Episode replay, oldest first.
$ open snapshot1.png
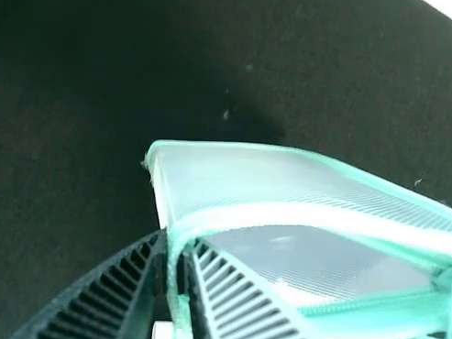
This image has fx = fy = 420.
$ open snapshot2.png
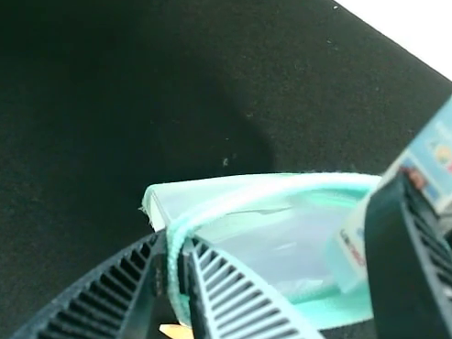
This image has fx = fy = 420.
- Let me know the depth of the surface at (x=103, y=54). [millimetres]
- The surface at (x=103, y=54) sits 289 millimetres from the camera.
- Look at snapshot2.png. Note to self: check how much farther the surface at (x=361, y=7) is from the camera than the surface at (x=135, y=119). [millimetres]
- Relative to the camera, the surface at (x=361, y=7) is deeper than the surface at (x=135, y=119) by 62 millimetres.
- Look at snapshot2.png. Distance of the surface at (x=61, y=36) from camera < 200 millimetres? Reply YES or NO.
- NO
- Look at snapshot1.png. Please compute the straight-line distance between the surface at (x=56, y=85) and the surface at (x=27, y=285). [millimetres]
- The surface at (x=56, y=85) and the surface at (x=27, y=285) are 132 millimetres apart.
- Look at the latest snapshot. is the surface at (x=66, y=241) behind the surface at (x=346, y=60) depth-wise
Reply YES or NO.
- NO
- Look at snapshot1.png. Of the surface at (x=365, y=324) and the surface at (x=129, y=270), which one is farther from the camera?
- Between the surface at (x=129, y=270) and the surface at (x=365, y=324), the greater distance from the camera belongs to the surface at (x=365, y=324).
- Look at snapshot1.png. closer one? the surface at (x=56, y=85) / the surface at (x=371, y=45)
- Depth-wise, of the surface at (x=56, y=85) and the surface at (x=371, y=45), the nearer is the surface at (x=56, y=85).
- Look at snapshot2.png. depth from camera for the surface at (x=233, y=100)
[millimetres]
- From the lens, the surface at (x=233, y=100) is about 315 millimetres away.
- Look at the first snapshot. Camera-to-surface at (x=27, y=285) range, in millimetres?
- The estimated depth of the surface at (x=27, y=285) from the camera is 263 millimetres.
